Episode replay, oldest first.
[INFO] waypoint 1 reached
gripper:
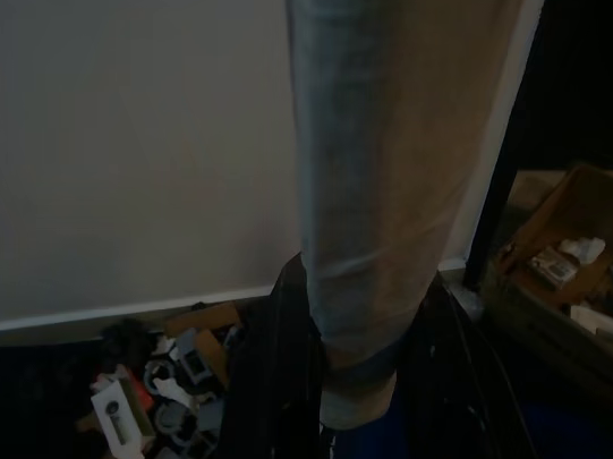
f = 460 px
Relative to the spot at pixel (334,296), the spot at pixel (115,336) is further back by 62.5cm.
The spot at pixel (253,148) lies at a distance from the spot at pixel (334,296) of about 45.3cm.
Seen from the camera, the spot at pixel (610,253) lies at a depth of 71.9cm.
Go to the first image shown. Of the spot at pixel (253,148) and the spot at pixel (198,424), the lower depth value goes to the spot at pixel (253,148).
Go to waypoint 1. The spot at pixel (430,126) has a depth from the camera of 6.1cm.
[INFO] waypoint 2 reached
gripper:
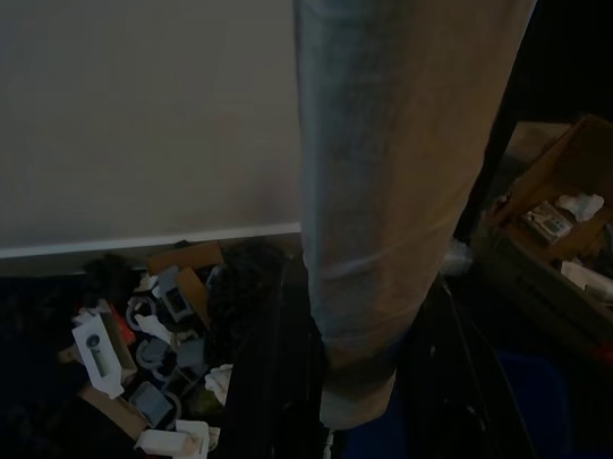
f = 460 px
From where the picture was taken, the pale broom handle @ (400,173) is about 5.5cm away.
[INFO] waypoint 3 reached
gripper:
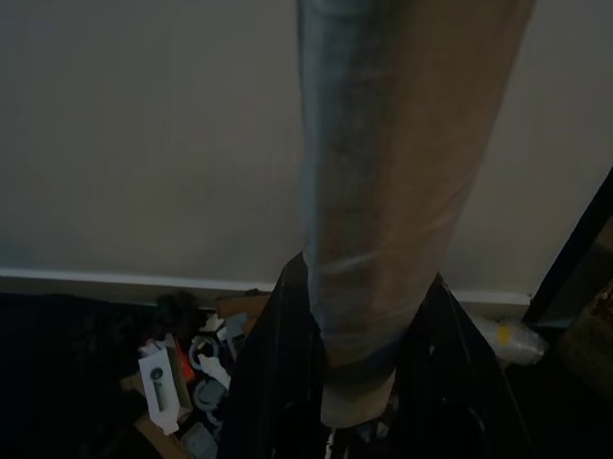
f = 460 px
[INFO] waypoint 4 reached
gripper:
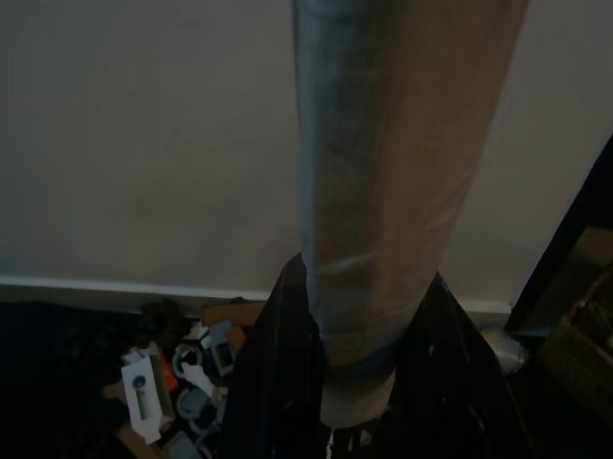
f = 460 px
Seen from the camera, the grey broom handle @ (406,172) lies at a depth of 5.8cm.
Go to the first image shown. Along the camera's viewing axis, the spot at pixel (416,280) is 6.5cm out.
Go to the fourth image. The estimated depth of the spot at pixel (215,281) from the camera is 67.5cm.
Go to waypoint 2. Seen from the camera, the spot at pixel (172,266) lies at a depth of 64.6cm.
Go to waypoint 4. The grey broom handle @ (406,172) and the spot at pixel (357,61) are 1.5cm apart.
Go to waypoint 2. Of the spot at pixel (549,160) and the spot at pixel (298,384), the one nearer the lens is the spot at pixel (298,384).
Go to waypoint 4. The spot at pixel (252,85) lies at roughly 44.8cm from the camera.
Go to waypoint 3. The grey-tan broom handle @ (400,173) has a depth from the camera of 5.8cm.
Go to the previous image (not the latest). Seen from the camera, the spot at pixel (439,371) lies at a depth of 6.4cm.
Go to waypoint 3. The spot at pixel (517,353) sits 63.9cm from the camera.
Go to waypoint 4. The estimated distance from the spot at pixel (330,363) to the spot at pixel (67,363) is 74.2cm.
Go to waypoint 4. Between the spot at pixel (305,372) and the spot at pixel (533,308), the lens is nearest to the spot at pixel (305,372).
